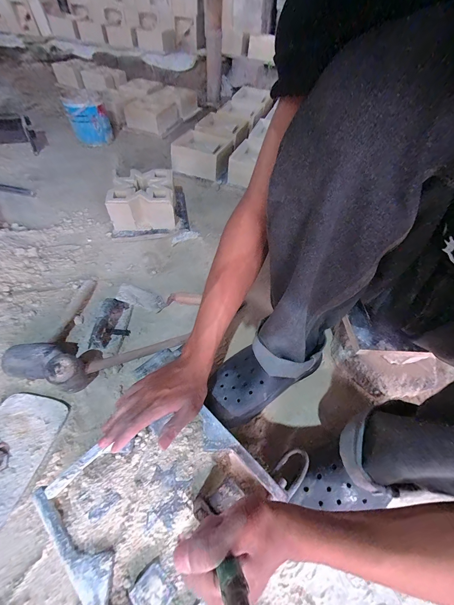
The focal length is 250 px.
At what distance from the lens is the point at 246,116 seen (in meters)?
1.376

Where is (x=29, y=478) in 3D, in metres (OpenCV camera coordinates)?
(-0.337, 0.300, 0.429)

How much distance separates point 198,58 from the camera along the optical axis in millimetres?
2051

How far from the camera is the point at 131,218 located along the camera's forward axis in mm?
805

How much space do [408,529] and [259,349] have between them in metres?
0.252

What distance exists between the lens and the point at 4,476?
1.399 feet

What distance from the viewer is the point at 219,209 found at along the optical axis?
3.167 feet

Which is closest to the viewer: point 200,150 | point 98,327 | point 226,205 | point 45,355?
point 45,355

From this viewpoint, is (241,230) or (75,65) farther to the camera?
(75,65)

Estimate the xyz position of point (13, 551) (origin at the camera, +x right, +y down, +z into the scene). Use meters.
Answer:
(-0.323, 0.375, 0.379)

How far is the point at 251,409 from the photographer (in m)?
0.457

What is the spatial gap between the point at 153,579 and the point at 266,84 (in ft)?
7.588

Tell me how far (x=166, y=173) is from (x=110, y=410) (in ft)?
2.522

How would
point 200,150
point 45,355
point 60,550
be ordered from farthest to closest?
1. point 200,150
2. point 45,355
3. point 60,550

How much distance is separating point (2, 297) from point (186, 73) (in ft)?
7.129

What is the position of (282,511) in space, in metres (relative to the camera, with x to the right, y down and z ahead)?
(0.053, 0.198, 0.238)

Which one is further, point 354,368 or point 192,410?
point 354,368

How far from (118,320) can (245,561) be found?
0.545 meters

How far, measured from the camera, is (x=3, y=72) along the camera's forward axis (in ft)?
4.974

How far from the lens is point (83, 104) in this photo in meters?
1.049

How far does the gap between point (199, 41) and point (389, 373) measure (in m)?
2.829

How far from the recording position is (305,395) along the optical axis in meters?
0.532

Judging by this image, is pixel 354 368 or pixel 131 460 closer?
pixel 131 460
